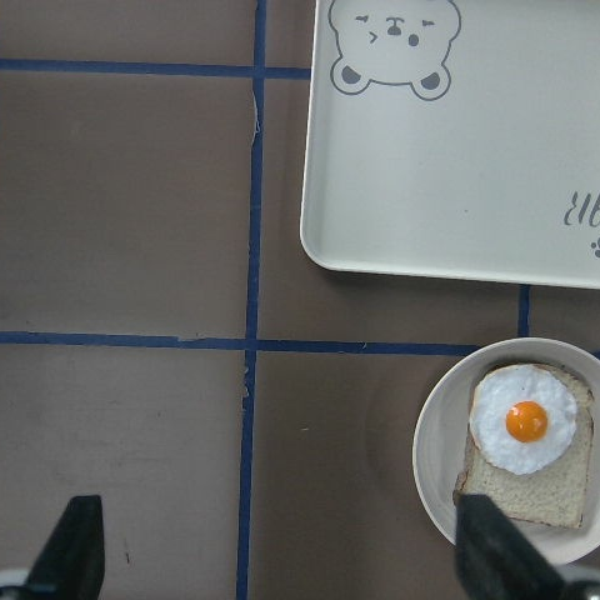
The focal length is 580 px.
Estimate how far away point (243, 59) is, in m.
0.51
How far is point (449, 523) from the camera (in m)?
0.50
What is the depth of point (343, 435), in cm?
51.3
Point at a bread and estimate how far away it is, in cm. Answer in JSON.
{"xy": [546, 496], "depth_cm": 49.5}
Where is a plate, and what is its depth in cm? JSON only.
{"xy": [439, 444], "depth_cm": 50.4}
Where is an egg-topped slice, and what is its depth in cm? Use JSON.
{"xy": [524, 409], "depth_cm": 48.1}
